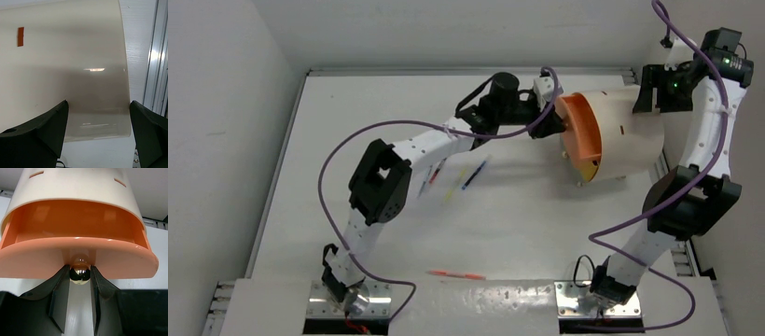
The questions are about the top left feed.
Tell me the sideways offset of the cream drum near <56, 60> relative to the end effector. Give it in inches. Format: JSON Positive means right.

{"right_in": -1.7}

